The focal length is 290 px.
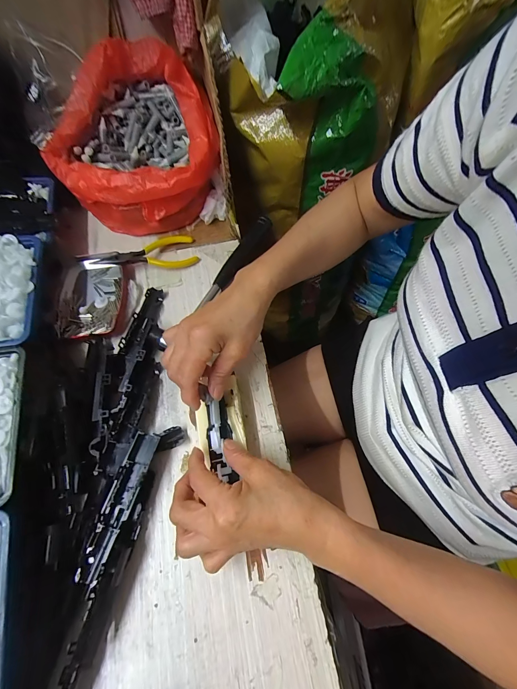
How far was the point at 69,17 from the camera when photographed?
43.4 cm

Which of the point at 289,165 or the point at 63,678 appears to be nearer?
the point at 63,678

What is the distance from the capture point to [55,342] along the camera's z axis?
1.117 ft

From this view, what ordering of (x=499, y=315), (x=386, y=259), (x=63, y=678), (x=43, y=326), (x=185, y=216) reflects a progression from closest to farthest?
(x=499, y=315)
(x=63, y=678)
(x=43, y=326)
(x=185, y=216)
(x=386, y=259)

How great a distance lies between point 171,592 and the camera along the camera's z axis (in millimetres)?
246

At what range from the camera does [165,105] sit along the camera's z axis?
439 millimetres

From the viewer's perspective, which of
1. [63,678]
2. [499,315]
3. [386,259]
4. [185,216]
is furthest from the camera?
[386,259]

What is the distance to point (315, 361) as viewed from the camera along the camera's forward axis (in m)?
0.440

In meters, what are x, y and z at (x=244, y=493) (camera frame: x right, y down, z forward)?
(-0.010, 0.108, 0.206)

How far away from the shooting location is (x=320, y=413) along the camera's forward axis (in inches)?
17.44

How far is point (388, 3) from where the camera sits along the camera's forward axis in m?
0.385

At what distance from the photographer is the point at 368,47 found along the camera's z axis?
334mm

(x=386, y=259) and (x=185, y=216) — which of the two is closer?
(x=185, y=216)

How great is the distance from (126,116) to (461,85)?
1.417 feet

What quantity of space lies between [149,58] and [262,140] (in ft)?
0.610

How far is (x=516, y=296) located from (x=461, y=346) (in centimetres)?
4.5

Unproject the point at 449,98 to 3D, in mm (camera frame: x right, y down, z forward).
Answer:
(138, -176, 212)

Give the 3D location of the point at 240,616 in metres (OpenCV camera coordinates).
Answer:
(-0.015, 0.230, 0.237)

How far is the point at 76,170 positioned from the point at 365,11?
39.3 cm

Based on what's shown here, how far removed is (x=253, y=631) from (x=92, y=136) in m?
0.599

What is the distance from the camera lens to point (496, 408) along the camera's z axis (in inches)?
7.11

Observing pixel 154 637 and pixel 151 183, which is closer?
pixel 154 637

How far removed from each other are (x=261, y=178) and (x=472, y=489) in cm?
46.2
